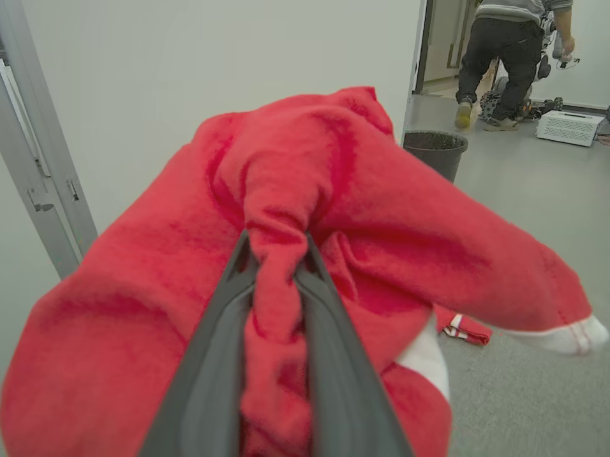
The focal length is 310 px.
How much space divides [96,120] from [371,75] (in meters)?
0.728

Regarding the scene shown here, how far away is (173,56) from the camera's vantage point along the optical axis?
0.497 metres

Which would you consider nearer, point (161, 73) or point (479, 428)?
point (479, 428)

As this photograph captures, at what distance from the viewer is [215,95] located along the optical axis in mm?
577

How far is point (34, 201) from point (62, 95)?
169 millimetres

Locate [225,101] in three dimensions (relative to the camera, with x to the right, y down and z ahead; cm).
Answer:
(-15.5, -25.1, 59.8)

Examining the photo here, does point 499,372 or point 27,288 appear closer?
point 499,372

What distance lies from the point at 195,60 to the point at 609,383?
2.341 ft

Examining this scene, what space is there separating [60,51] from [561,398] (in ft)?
2.401

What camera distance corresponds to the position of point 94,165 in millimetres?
470

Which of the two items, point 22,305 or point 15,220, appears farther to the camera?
point 22,305

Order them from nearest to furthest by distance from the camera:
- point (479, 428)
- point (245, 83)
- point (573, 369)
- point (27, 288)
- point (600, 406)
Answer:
1. point (479, 428)
2. point (600, 406)
3. point (573, 369)
4. point (27, 288)
5. point (245, 83)

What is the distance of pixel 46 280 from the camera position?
477 mm

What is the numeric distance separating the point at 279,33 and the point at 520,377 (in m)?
0.682

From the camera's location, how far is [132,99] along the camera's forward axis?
476 millimetres

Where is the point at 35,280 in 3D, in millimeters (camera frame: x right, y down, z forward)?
(-447, 88, 465)

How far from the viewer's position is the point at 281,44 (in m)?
0.644

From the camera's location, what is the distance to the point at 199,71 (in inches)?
21.22

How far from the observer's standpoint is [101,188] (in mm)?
491

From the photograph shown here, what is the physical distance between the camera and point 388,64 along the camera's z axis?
36.91 inches

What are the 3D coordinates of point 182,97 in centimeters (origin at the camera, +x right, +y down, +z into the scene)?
(-21.9, -23.6, 53.3)

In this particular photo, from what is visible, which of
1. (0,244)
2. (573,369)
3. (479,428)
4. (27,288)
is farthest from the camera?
(27,288)

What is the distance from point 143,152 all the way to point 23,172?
0.181 m
